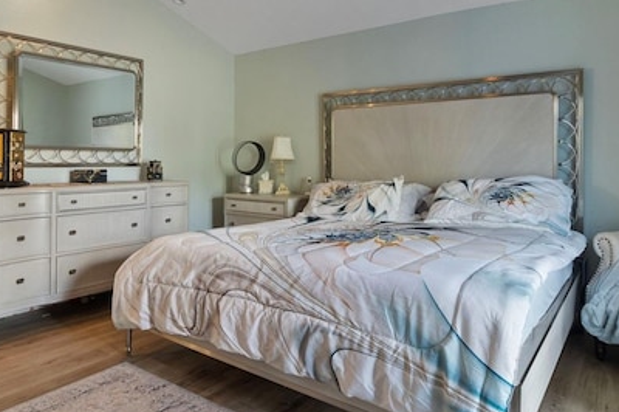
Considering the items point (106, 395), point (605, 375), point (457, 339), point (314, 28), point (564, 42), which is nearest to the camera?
point (457, 339)

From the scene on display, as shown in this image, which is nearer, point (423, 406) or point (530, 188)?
point (423, 406)

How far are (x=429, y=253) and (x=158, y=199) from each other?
2.33 m

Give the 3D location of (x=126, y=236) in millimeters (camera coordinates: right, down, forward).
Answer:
(-1388, 220, 3219)

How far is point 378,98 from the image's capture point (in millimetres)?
3839

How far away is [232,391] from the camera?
2149mm

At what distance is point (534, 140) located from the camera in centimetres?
318

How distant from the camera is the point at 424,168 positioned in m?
3.64

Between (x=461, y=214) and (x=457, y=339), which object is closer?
(x=457, y=339)

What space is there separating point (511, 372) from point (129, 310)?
175 centimetres

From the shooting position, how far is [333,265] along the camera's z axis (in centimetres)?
172

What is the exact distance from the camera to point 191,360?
2.45 meters

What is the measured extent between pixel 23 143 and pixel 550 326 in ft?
10.6

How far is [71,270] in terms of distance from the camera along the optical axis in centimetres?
290

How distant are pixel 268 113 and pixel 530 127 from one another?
2412mm

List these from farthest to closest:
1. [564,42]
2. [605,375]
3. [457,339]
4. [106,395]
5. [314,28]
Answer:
[314,28] → [564,42] → [605,375] → [106,395] → [457,339]

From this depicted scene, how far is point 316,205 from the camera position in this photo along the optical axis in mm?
3399

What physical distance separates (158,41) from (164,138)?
0.91m

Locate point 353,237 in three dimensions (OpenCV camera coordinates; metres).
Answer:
(0.22, 0.15, 2.30)

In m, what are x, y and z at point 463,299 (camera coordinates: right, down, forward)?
(0.47, 0.29, 1.45)

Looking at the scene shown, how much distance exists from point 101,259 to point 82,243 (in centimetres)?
19

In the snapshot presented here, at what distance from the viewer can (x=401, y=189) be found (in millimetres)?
3285

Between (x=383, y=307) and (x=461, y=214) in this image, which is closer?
(x=383, y=307)
